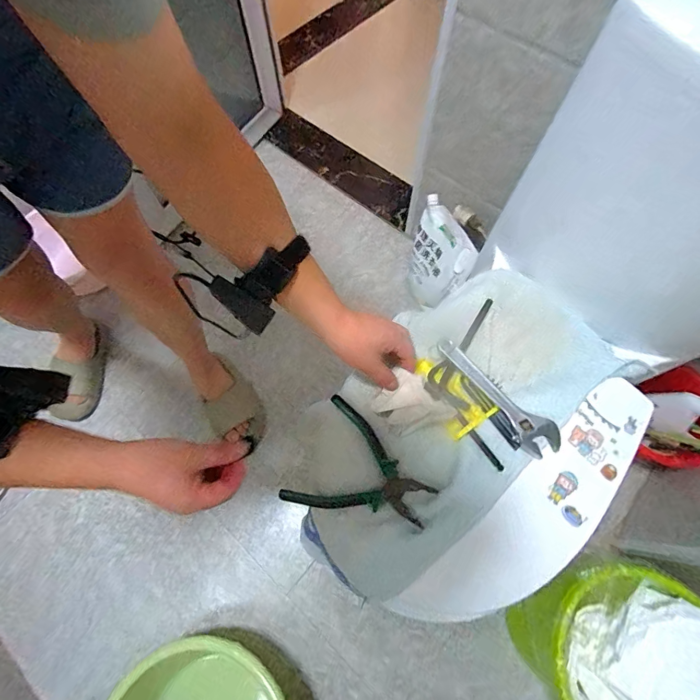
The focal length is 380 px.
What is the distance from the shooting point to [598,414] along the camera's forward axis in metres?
0.494

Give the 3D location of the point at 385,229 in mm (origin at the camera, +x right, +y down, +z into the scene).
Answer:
(106, -358, 1119)

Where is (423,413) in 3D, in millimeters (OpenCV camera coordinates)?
(90, 78, 458)

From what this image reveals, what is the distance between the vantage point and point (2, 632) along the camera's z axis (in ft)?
2.322

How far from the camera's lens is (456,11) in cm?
63.6

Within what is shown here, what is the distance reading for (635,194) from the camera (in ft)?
1.564

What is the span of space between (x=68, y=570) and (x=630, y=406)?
1.068 m

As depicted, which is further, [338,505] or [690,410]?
[690,410]

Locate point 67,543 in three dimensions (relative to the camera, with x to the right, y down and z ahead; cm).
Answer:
(-61.0, 41.6, 81.4)

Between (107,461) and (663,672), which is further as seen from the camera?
(663,672)

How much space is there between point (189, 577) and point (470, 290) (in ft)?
2.606

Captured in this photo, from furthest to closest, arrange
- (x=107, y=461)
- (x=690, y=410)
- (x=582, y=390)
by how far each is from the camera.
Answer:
(x=690, y=410)
(x=582, y=390)
(x=107, y=461)

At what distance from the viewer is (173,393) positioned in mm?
1017

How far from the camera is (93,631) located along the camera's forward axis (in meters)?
0.726

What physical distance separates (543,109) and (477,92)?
13.8 cm

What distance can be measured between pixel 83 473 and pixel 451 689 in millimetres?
748

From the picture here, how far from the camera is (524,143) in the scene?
2.301ft

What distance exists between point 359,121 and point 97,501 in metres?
2.065

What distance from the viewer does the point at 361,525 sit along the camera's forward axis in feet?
1.471

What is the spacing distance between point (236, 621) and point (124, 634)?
0.211 m

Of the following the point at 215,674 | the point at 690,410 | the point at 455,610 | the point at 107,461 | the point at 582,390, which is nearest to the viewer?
the point at 107,461

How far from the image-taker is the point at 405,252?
1.073m

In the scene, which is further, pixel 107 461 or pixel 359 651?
pixel 359 651
